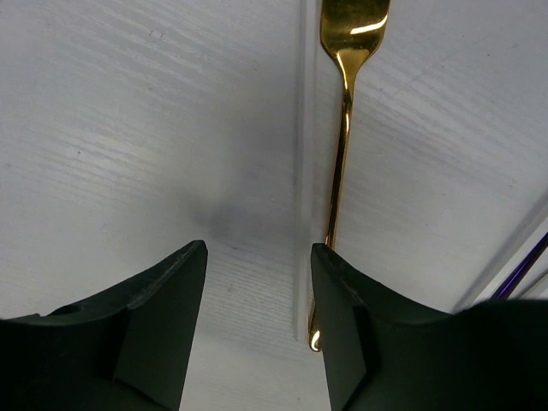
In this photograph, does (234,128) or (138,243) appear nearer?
(234,128)

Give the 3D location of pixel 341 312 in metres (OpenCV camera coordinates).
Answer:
(0.019, 0.028, 0.091)

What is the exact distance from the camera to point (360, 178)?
5.82 inches

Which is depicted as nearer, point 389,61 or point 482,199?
point 389,61

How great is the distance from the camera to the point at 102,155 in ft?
0.454

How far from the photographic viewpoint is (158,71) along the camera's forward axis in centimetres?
12.5

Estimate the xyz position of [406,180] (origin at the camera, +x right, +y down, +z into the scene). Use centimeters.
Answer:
(6.1, -1.4, 14.9)

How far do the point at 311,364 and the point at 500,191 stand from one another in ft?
0.460

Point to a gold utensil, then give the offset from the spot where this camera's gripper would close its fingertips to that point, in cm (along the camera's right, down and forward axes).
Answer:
(341, 163), offset (3.6, -3.7, -0.6)

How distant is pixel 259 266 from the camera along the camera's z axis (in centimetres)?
16.8

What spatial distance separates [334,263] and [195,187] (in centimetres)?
6.9

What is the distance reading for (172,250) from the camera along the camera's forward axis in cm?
16.2

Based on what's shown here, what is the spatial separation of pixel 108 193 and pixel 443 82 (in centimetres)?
14.7

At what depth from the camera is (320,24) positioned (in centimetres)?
11.9

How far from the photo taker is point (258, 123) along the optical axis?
0.135 m

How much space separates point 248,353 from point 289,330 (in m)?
0.029

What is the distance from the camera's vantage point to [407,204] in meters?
0.155
